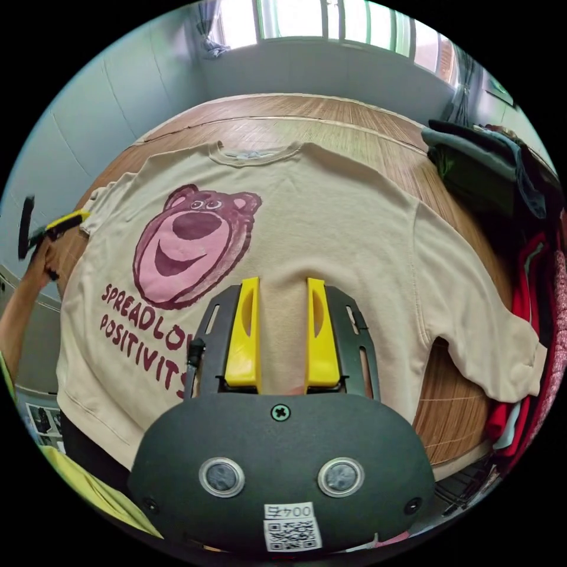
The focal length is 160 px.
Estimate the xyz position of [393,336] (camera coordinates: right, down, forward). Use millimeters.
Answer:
(103, 46, 130)

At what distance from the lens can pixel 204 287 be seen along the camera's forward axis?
0.156 meters

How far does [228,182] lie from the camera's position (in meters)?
0.214

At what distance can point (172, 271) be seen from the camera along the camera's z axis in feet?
0.537

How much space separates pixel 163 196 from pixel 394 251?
0.362 metres

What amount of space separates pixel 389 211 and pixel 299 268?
160 millimetres

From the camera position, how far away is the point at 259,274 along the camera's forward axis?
15.9 cm

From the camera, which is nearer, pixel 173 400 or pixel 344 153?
pixel 173 400

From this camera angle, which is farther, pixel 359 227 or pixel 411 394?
pixel 359 227

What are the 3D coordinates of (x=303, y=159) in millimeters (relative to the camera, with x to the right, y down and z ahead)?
(33, -216, 226)

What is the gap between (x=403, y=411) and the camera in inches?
3.94

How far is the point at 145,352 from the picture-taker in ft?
0.430

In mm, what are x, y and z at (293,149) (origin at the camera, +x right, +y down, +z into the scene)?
(17, -243, 230)

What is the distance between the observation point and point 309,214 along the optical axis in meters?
0.186

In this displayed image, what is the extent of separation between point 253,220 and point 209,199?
8.5 centimetres

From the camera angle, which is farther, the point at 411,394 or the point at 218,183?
the point at 218,183

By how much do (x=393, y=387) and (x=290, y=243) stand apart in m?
0.175

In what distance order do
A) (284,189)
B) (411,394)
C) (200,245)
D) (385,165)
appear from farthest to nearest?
(385,165), (284,189), (200,245), (411,394)

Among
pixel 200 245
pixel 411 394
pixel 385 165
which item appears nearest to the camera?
pixel 411 394

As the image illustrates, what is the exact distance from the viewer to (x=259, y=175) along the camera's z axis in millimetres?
215

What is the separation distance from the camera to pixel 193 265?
165 millimetres

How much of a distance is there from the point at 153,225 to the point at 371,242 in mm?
303

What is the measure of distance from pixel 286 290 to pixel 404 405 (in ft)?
0.523
